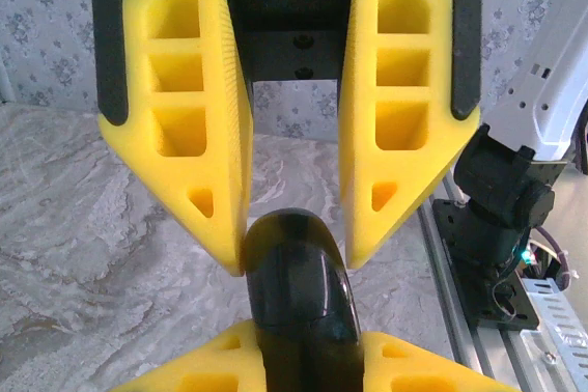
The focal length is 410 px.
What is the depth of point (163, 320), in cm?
35.0
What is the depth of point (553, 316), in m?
0.41
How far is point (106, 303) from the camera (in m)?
0.36
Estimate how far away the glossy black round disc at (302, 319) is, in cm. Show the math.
Physical size: about 2.0 cm
Endpoints: (256, 330), (355, 308)
Apparent size = sqrt((355 - 256)^2 + (330 - 308)^2) = 101 px
Distance = focal length * physical size / apparent size = 410 * 2.0 / 101 = 8.1 cm
